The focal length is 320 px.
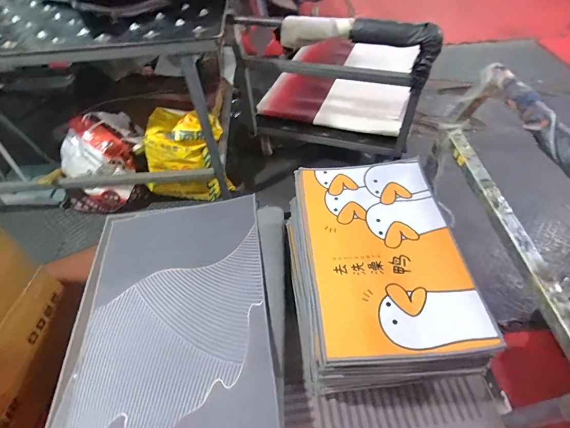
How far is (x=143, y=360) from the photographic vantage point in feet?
3.149

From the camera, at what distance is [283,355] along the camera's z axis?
0.950 m

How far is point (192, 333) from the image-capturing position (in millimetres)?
996

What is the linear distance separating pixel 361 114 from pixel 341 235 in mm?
1122

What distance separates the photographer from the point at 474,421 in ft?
2.851

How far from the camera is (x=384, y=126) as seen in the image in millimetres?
1791

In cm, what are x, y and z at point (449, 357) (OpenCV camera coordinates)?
(34.7, 30.2, 68.6)

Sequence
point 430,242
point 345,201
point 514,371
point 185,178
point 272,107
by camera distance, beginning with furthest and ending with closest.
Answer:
1. point 272,107
2. point 185,178
3. point 514,371
4. point 345,201
5. point 430,242

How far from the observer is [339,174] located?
41.18 inches

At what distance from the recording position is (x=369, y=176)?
40.71 inches

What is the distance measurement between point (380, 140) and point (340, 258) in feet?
3.379

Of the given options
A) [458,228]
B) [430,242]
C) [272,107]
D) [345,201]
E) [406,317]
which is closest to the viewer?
[406,317]

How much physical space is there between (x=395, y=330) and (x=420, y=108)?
6.399ft

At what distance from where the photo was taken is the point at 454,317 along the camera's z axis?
74.0 centimetres

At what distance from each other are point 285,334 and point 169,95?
1.712 meters

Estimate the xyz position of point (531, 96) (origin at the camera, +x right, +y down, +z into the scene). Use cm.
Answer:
(59.6, -28.4, 78.7)

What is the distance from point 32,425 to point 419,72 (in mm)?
1839

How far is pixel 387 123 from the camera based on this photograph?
177.4 cm

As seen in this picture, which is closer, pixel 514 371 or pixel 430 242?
pixel 430 242

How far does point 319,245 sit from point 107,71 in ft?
5.779

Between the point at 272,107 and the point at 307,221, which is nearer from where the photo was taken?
the point at 307,221

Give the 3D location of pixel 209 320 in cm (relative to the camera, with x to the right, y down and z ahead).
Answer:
(-23.7, 33.3, 101.7)
